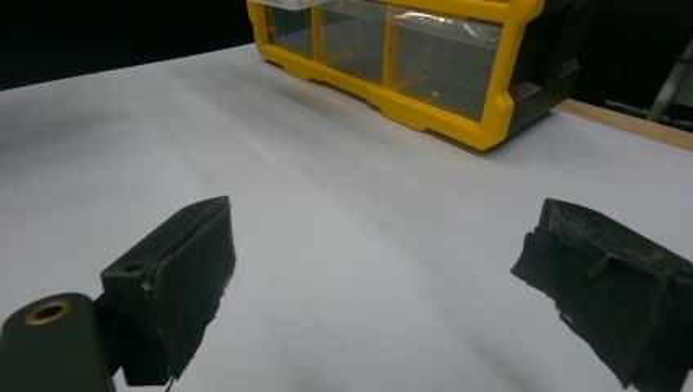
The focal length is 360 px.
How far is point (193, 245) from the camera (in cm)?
7.2
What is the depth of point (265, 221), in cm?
25.4
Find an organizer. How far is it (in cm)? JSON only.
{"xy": [463, 66], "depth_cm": 29.8}
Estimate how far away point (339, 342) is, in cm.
17.9
